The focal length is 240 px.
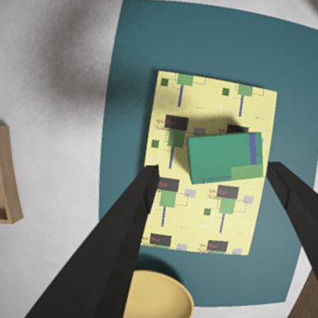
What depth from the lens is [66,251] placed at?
0.35m

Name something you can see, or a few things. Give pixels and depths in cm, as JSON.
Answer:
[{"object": "box", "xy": [224, 157], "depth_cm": 23.1}, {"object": "book", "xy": [208, 204], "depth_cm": 29.4}, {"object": "bowl", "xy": [156, 305], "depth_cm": 34.7}]

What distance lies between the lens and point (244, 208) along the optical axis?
292mm

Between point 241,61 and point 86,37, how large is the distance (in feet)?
0.76

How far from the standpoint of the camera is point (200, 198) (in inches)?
11.58

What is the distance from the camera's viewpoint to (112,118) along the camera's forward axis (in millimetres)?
323

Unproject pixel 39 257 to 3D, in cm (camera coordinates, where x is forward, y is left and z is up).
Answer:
(36.0, 21.2, -17.1)

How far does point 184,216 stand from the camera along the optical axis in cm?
29.8

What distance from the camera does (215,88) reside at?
278 millimetres

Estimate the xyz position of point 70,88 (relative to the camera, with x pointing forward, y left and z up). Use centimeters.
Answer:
(32.4, 13.3, 10.1)

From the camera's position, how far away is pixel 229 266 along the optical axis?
1.098ft

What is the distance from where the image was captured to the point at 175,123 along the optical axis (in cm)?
28.6
